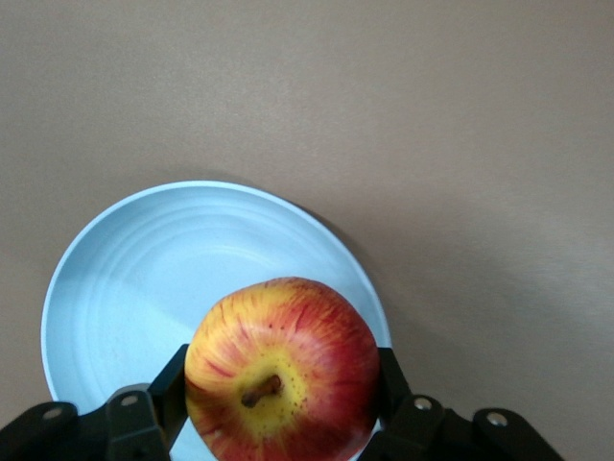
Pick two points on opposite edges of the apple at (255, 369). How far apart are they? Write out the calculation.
True size ≈ 6.6 cm
Edge pixels: (184, 369), (379, 369)
Size in pixels = 379 - 184 = 195 px
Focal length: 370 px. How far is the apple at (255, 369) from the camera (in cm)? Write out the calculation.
Distance from the camera = focal length · true size / size in pixels = 370 · 6.6 / 195 = 12.5 cm
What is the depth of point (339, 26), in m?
0.201
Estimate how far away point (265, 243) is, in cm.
21.1
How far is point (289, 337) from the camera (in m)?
0.117
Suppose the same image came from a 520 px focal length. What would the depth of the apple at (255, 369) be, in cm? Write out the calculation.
Distance from the camera = focal length · true size / size in pixels = 520 · 6.6 / 195 = 17.6 cm
